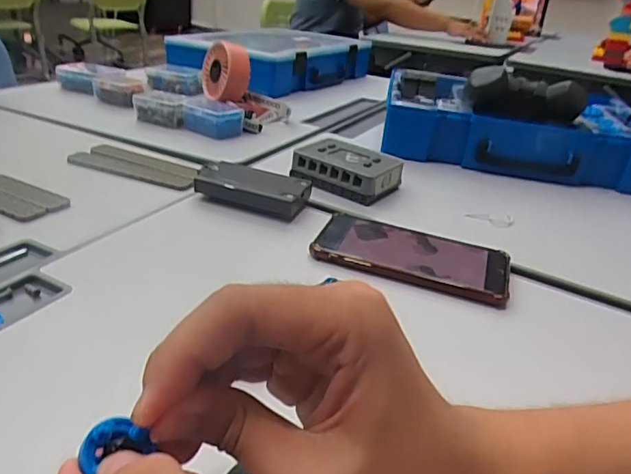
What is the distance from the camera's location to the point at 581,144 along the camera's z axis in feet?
2.098

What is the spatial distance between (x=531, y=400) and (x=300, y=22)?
220.9cm

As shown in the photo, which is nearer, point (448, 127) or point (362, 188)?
point (362, 188)

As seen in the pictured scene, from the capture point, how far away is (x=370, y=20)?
2210 mm

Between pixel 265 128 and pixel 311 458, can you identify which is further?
pixel 265 128

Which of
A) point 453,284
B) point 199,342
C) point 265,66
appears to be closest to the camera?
point 199,342

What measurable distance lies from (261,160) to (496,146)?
28.6cm

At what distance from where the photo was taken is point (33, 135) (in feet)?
2.219

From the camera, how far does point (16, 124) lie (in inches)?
27.35

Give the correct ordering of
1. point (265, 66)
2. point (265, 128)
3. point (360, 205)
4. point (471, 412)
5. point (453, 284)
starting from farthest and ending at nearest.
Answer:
point (265, 66), point (265, 128), point (360, 205), point (453, 284), point (471, 412)

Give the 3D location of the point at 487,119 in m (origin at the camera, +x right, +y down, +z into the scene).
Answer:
(0.204, -0.139, 0.634)

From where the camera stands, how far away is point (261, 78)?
36.16 inches

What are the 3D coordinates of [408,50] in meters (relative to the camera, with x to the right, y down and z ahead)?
(0.303, -0.611, 1.752)

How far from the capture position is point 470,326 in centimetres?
45.7

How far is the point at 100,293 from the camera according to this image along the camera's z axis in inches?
14.60

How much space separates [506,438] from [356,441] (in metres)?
0.077

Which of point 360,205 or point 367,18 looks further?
point 367,18

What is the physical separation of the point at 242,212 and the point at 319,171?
108 millimetres

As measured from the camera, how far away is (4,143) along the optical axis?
66.9cm

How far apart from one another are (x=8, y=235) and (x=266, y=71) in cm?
57.4

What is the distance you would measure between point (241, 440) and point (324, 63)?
0.923m

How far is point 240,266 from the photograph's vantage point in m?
0.430

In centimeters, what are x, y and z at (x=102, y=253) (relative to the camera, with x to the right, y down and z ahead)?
(-16.0, 1.3, 40.5)
